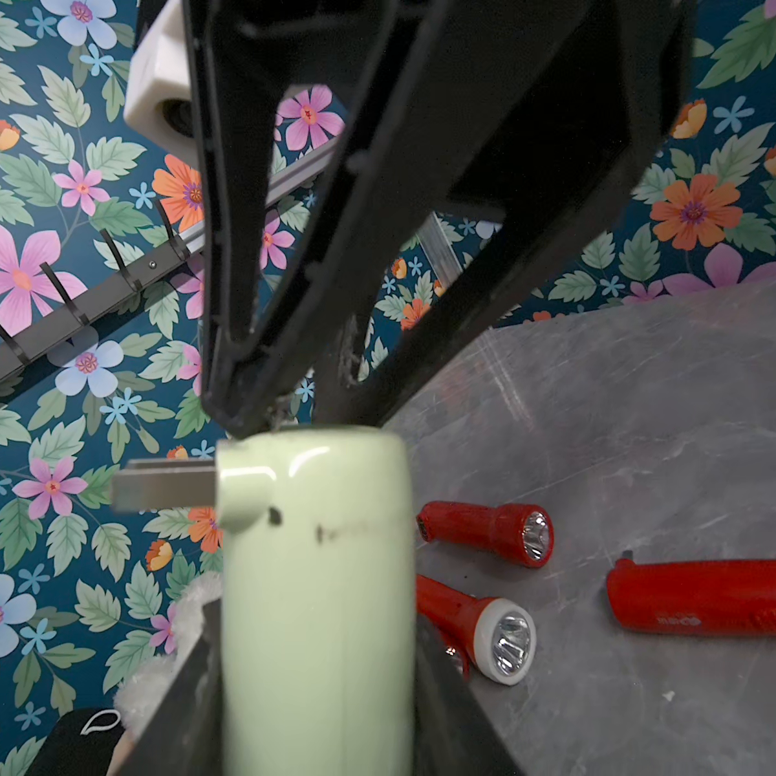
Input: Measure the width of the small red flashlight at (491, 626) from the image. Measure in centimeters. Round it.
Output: approx. 4cm
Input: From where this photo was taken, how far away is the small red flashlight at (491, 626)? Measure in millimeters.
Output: approx. 286mm
